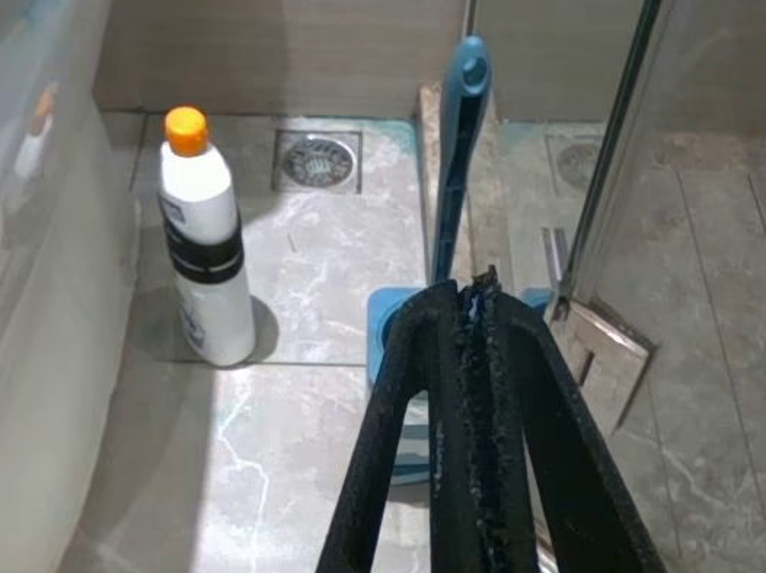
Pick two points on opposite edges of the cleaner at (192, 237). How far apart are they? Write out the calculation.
Actual size ~ 6.2 cm
Edge pixels: (166, 242), (241, 229)
Apparent size = sqrt((241 - 166)**2 + (242 - 229)**2) = 76 px
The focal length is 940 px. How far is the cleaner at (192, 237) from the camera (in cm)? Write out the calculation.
Distance = focal length * actual size / apparent size = 940 * 6.2 / 76 = 76.7 cm
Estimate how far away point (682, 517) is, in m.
0.58
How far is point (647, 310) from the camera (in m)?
0.51
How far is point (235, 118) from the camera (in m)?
1.11
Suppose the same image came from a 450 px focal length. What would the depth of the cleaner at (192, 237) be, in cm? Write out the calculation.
Distance = focal length * actual size / apparent size = 450 * 6.2 / 76 = 36.7 cm
